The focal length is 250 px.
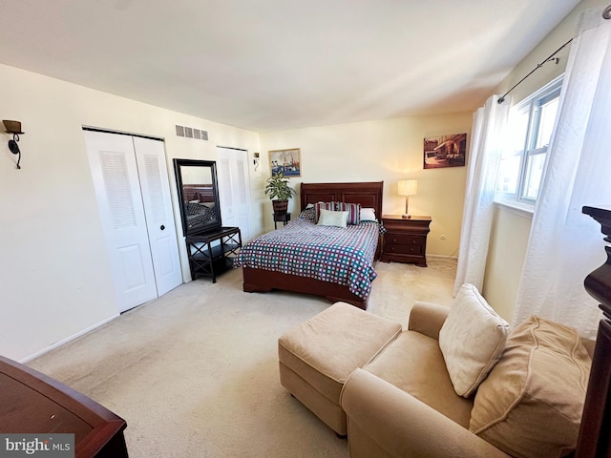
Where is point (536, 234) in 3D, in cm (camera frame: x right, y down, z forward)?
(133, 3, 142)

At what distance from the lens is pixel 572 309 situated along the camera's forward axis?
1.17m

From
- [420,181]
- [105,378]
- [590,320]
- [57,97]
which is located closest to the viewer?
[590,320]

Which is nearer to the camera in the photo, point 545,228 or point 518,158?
point 545,228

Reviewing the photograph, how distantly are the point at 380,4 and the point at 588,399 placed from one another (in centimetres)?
188

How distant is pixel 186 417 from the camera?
4.99 feet

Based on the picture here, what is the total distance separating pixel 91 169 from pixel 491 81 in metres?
4.30

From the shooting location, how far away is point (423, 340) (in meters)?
1.46

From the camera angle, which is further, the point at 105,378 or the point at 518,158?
the point at 518,158

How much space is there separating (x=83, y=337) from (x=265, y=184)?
149 inches

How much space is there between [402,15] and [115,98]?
2890mm

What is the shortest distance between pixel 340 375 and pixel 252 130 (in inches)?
183

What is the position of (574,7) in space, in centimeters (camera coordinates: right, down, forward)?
(163, -135, 149)

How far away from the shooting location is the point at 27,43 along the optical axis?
1647mm

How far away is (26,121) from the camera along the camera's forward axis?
2.04m

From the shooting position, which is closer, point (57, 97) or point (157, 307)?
point (57, 97)

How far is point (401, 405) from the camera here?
0.91 m

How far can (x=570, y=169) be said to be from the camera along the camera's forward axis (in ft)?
4.17

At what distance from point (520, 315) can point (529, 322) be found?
0.59 metres

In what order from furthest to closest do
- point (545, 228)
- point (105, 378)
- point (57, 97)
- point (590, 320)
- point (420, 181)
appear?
point (420, 181) → point (57, 97) → point (105, 378) → point (545, 228) → point (590, 320)

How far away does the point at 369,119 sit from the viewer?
4180mm

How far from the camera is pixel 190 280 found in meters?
3.62

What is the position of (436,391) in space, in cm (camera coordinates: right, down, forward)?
(58, 72, 109)
